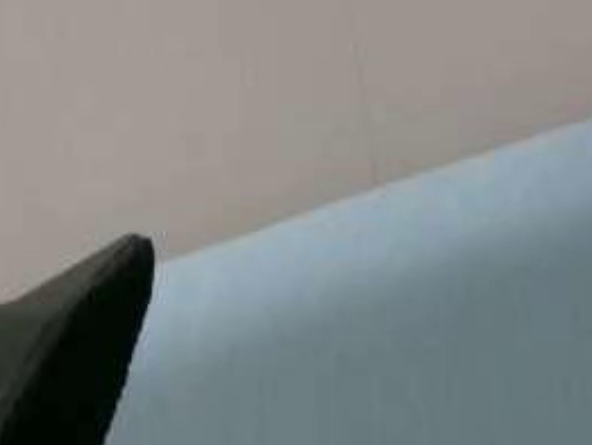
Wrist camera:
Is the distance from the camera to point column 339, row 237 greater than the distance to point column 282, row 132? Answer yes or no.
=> No
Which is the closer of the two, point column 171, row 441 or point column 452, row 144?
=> point column 171, row 441
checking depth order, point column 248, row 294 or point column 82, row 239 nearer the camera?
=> point column 248, row 294
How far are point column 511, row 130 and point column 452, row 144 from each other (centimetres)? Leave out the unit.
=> 5.3
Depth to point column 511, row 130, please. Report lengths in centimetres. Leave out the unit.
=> 61.7
